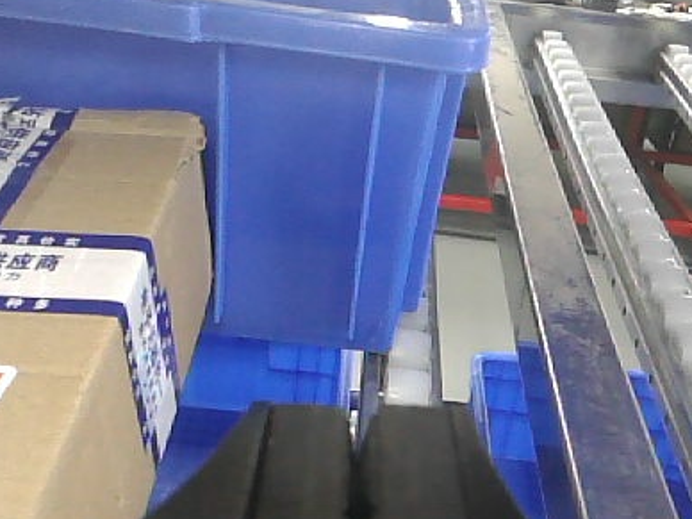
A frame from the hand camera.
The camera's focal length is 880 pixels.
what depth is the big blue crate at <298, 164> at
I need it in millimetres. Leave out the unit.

378

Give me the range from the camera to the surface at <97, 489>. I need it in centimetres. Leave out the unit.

25.7

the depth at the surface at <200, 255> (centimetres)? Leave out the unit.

36.1

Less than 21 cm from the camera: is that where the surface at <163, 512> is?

yes

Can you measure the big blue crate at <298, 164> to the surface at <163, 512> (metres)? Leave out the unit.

0.297

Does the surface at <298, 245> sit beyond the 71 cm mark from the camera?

no

